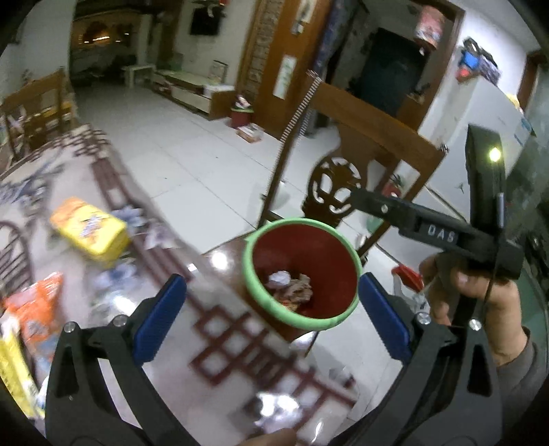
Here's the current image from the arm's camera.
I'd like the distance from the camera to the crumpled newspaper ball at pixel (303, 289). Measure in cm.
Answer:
51.3 cm
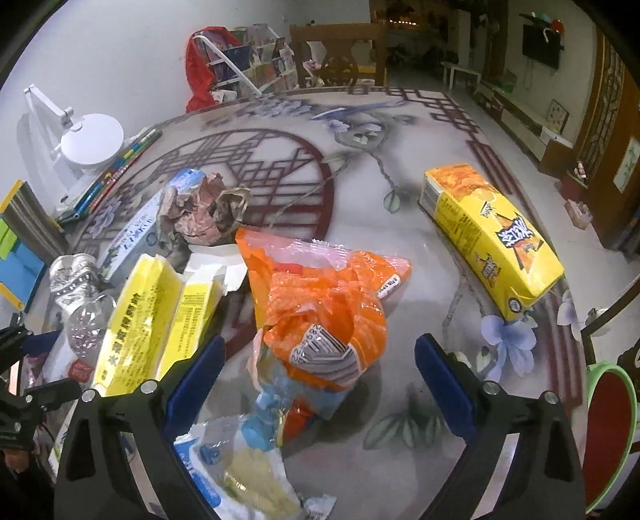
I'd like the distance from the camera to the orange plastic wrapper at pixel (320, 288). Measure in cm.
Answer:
11.1 cm
